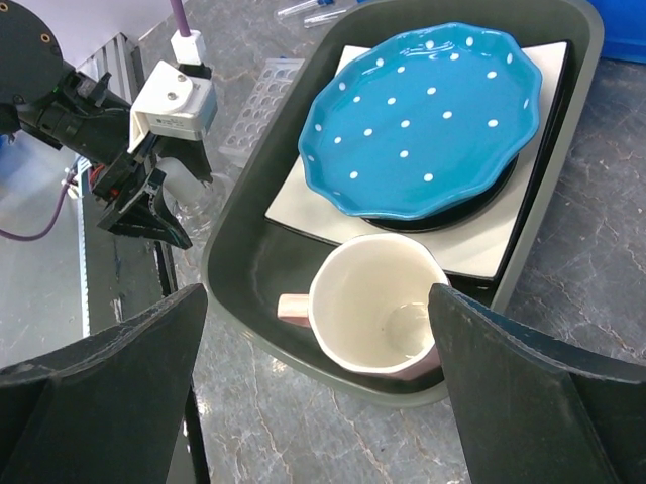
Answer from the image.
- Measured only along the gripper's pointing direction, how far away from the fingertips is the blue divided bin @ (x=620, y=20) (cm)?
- The remaining forward travel before the fingers are even with the blue divided bin @ (x=620, y=20) is 24.3 cm.
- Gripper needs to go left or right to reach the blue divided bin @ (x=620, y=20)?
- In the photo, the blue divided bin @ (x=620, y=20) is found to the right of the gripper.
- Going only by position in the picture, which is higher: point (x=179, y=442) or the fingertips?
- The fingertips are higher in the picture.
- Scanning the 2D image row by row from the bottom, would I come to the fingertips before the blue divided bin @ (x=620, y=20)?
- Yes.
